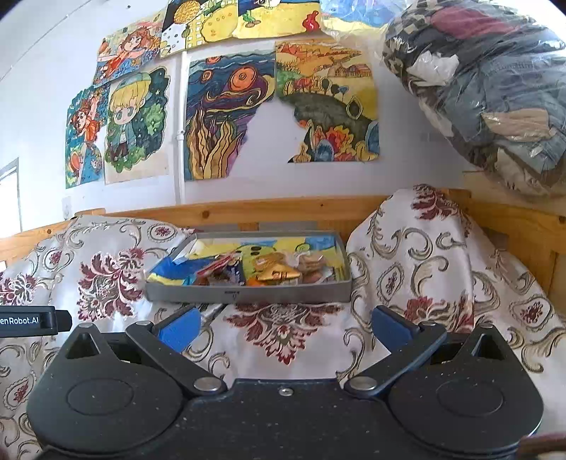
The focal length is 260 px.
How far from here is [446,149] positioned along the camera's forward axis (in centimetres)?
59.9

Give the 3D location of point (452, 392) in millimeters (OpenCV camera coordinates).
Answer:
(39, 35, 45)

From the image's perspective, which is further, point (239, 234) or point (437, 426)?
point (239, 234)

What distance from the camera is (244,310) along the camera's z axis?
0.391m

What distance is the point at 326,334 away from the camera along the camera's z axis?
326mm

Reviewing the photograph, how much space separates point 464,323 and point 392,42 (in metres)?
0.485

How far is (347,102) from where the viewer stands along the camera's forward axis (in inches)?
23.78

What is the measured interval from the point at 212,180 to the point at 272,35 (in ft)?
1.499

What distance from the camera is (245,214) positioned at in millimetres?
626

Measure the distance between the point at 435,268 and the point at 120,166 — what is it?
2.833 feet

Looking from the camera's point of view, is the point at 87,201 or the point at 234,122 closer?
the point at 234,122

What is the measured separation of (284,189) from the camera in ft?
2.204

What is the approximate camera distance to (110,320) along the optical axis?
14.29 inches

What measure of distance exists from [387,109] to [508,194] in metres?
0.384

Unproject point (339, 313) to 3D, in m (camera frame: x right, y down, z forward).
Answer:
(0.076, 0.100, 0.365)

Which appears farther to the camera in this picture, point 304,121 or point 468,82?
point 304,121

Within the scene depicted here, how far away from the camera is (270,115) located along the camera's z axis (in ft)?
2.075

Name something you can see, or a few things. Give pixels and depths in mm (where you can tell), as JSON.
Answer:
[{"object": "grey tray", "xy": [248, 294], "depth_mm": 395}, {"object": "gold wrapper", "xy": [281, 274], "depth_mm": 403}, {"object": "white wall", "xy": [42, 88]}, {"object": "wooden rail", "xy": [248, 209], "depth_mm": 623}]
